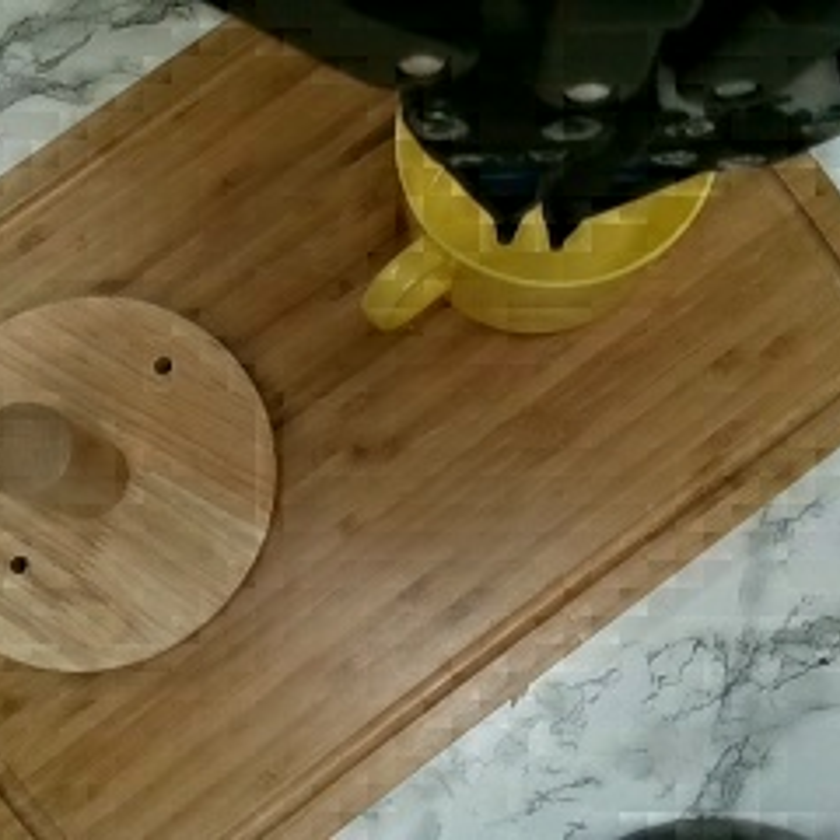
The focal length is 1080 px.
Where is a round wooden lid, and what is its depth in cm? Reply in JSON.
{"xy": [92, 481], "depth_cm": 37.1}
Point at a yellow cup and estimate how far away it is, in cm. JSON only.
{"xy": [537, 292], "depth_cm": 37.1}
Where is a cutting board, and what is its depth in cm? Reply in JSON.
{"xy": [460, 526], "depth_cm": 42.3}
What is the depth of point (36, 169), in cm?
46.6
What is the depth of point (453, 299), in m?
0.424
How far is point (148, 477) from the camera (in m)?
0.405
